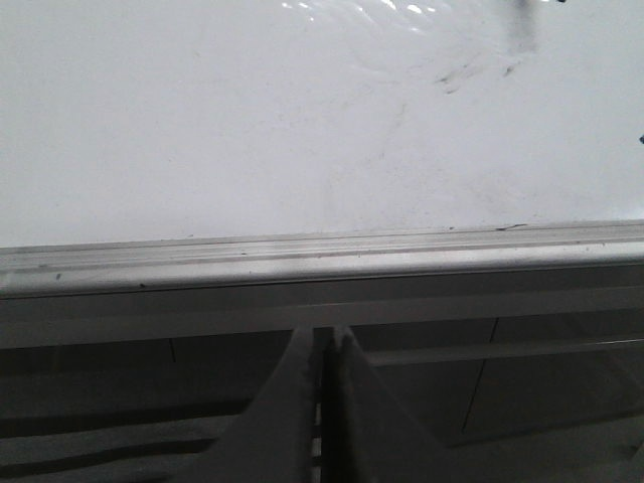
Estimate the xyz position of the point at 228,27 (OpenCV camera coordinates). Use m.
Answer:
(-0.042, -0.088, 0.227)

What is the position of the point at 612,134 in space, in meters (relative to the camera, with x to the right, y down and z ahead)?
(0.142, -0.043, 0.246)

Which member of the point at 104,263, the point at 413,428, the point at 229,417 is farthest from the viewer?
the point at 229,417

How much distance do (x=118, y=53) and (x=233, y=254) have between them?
0.333 ft

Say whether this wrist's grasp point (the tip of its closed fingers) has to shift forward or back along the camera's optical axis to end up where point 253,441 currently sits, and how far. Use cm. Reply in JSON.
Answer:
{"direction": "back", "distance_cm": 4.7}

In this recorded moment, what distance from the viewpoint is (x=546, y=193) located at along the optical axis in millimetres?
241

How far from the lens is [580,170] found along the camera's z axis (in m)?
0.243

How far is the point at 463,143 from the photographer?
237mm

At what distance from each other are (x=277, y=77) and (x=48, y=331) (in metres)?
0.152

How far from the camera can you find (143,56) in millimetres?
221

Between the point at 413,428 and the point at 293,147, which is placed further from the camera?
the point at 293,147

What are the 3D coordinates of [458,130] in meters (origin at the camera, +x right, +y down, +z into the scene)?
(0.065, -0.044, 0.237)

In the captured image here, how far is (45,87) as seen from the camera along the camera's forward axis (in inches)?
8.47

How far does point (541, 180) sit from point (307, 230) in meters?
0.116

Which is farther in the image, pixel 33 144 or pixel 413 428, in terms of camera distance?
pixel 33 144

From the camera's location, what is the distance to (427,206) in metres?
0.233

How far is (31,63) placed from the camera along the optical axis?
0.215 meters

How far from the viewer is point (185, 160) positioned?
22.1cm

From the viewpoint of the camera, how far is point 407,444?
7.0 cm

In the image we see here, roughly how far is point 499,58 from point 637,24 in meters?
0.076

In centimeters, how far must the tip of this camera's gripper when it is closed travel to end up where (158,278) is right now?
11.6

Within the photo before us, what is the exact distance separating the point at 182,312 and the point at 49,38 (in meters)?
0.132

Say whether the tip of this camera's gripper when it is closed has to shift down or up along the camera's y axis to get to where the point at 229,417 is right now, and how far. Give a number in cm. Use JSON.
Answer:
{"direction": "down", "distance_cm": 8.2}

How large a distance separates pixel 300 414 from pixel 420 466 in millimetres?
20

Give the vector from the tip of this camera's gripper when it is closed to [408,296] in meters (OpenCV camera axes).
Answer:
(0.041, 0.002, 0.119)

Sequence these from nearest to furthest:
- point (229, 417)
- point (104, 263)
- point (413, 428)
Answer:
1. point (413, 428)
2. point (104, 263)
3. point (229, 417)

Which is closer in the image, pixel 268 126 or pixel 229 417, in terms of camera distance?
pixel 268 126
